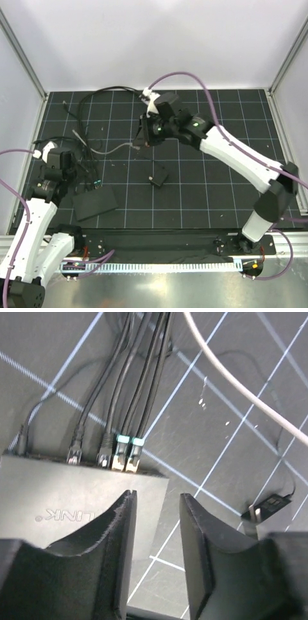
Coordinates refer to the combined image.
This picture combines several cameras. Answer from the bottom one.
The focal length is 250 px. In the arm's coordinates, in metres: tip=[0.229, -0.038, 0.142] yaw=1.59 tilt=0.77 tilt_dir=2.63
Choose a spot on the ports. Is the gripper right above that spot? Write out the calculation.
Ports: pixel (95, 461)
Going straight down, the gripper lands at: (106, 461)
Gap right in the image ≈ -0.009 m
Gap up in the image ≈ -0.002 m
Image right, in the arm's axes = (cos(yaw), sin(yaw)) = (cos(1.59), sin(1.59)) = (-0.019, 1.000)
Image up, in the arm's axes = (-sin(yaw), cos(yaw)) = (-1.000, -0.019)
Move = gap right × image right + gap up × image up = -0.009 × (-0.019, 1.000) + (-0.002) × (-1.000, -0.019) = (0.002, -0.009) m
Target = tip + move = (0.229, -0.038) + (0.002, -0.009) = (0.231, -0.047) m
Distance to move = √(0.002² + (-0.009)²) = 0.009 m
Lined up (within 0.02 m)? 0.009 < 0.02, so yes
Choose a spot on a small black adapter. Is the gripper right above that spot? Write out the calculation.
Small black adapter: pixel (269, 505)
Going straight down, the gripper lands at: (106, 461)
Gap right in the image ≈ 0.244 m
Gap up in the image ≈ -0.092 m
Image right, in the arm's axes = (cos(yaw), sin(yaw)) = (cos(1.59), sin(1.59)) = (-0.019, 1.000)
Image up, in the arm's axes = (-sin(yaw), cos(yaw)) = (-1.000, -0.019)
Move = gap right × image right + gap up × image up = 0.244 × (-0.019, 1.000) + (-0.092) × (-1.000, -0.019) = (0.087, 0.246) m
Target = tip + move = (0.229, -0.038) + (0.087, 0.246) = (0.316, 0.208) m
Distance to move = √(0.087² + 0.246²) = 0.261 m
Lined up (within 0.02 m)? 0.261 ≥ 0.02, so no
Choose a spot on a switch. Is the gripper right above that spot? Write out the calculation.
Switch: pixel (67, 498)
Going straight down, the gripper lands at: (106, 461)
Gap right in the image ≈ -0.042 m
Gap up in the image ≈ -0.029 m
Image right, in the arm's axes = (cos(yaw), sin(yaw)) = (cos(1.59), sin(1.59)) = (-0.019, 1.000)
Image up, in the arm's axes = (-sin(yaw), cos(yaw)) = (-1.000, -0.019)
Move = gap right × image right + gap up × image up = -0.042 × (-0.019, 1.000) + (-0.029) × (-1.000, -0.019) = (0.030, -0.041) m
Target = tip + move = (0.229, -0.038) + (0.030, -0.041) = (0.259, -0.079) m
Distance to move = √(0.030² + (-0.041)²) = 0.051 m
Lined up (within 0.02 m)? 0.051 ≥ 0.02, so no
